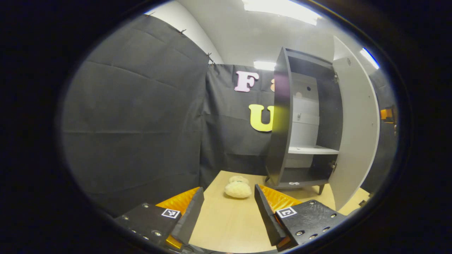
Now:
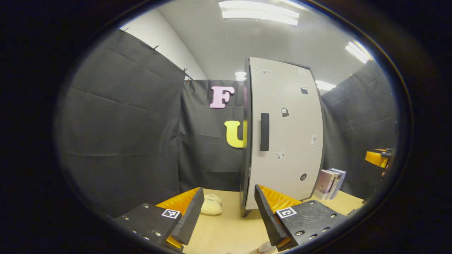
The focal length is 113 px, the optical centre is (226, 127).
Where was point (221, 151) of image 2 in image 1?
[244, 133]
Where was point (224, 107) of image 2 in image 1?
[249, 91]
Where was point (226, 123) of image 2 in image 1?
[251, 106]
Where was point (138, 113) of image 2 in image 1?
[165, 89]
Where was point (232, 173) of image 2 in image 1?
[254, 157]
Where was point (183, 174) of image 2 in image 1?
[204, 156]
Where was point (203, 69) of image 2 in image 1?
[222, 57]
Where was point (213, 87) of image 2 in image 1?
[238, 72]
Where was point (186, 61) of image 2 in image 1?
[207, 47]
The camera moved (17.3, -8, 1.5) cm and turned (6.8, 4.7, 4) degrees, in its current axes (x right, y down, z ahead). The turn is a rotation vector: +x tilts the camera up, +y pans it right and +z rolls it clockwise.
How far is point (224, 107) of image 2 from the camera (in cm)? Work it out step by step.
Same point in image 1: (249, 91)
Lens distortion: too large to triangulate
Depth ≈ 139.2 cm
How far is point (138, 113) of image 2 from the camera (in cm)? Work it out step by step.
Same point in image 1: (165, 89)
Lens distortion: too large to triangulate
Depth ≈ 71.8 cm
